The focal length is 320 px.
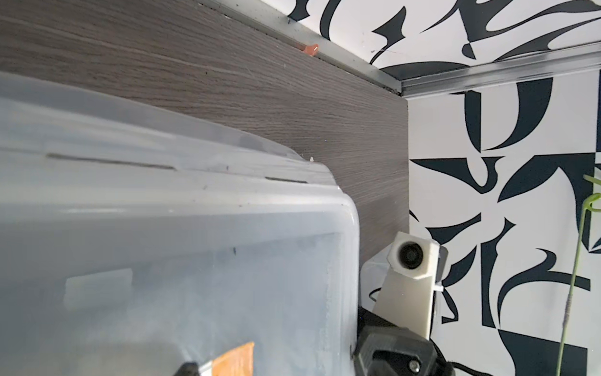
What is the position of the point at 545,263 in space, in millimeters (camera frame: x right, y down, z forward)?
(453, 133, 632)

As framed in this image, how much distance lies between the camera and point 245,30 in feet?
0.841

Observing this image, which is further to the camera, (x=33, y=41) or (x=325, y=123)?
(x=325, y=123)

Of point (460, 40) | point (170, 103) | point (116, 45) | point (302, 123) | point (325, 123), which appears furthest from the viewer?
point (460, 40)

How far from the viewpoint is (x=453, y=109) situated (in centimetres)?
68.8

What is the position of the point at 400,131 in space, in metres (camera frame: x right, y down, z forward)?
(0.185, -0.097, 0.620)

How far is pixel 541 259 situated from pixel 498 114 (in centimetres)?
26.9

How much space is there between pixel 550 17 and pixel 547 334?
0.520 m

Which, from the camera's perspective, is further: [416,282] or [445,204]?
[445,204]

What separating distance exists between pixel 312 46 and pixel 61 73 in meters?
0.265

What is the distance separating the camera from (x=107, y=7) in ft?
0.544

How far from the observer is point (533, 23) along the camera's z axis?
47.2 centimetres

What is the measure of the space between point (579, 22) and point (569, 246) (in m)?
0.353

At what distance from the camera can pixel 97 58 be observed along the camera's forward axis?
16.0 centimetres

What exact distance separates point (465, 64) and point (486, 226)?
298 mm

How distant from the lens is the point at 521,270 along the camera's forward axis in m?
0.651

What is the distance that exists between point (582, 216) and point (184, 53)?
2.300 feet

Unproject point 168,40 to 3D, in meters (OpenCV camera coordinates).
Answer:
(-0.083, -0.086, 0.197)

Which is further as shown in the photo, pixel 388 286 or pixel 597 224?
pixel 597 224

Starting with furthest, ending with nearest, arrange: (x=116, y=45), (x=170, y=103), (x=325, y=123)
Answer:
1. (x=325, y=123)
2. (x=170, y=103)
3. (x=116, y=45)

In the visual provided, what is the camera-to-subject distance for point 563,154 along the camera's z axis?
0.609 metres

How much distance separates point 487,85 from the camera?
65.3cm

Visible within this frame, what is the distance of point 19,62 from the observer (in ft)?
0.434
